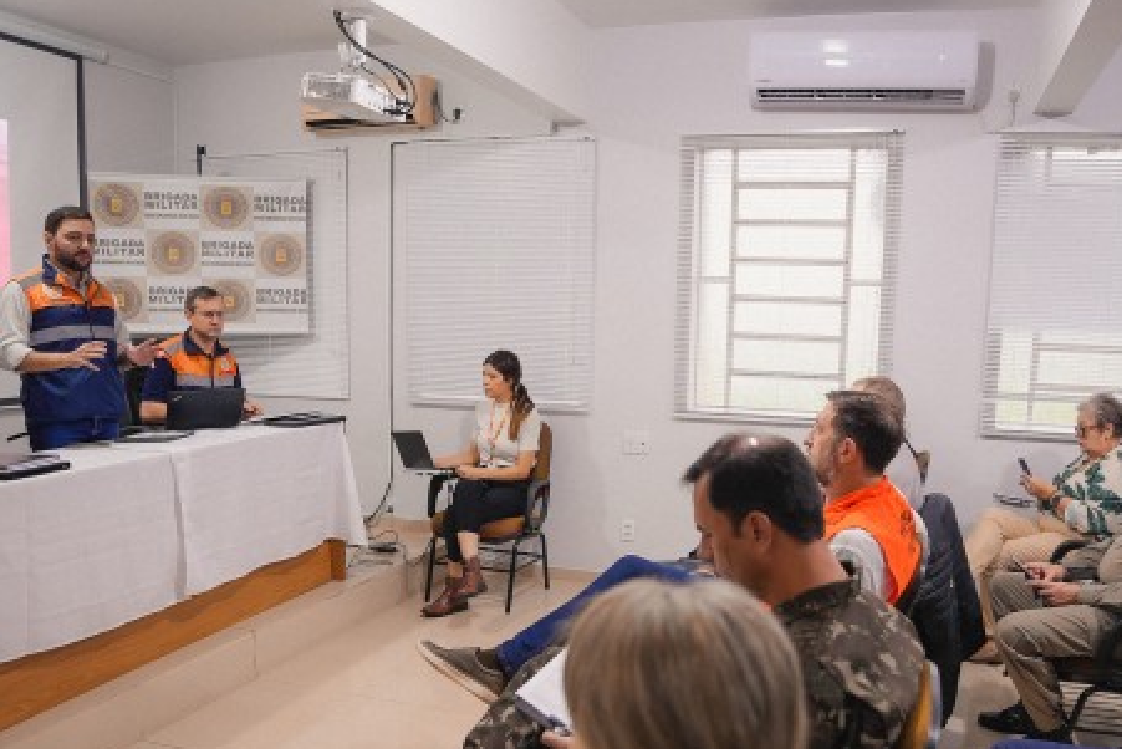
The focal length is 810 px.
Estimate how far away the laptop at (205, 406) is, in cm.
334.1
